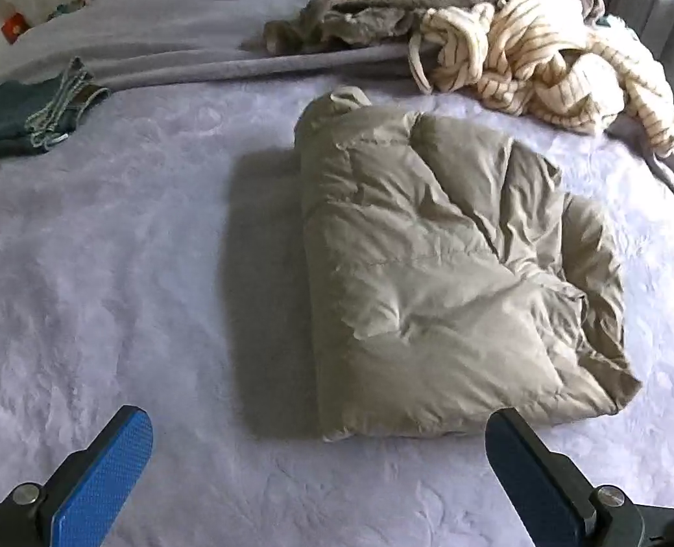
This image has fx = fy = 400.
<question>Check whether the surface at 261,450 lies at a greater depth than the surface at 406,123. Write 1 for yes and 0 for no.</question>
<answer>0</answer>
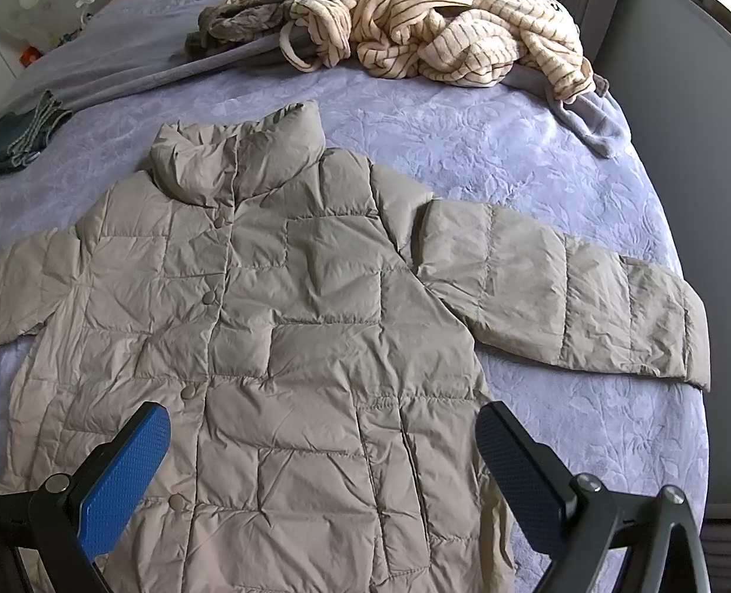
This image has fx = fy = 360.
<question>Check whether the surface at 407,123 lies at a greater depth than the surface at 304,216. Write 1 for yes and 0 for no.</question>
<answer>1</answer>
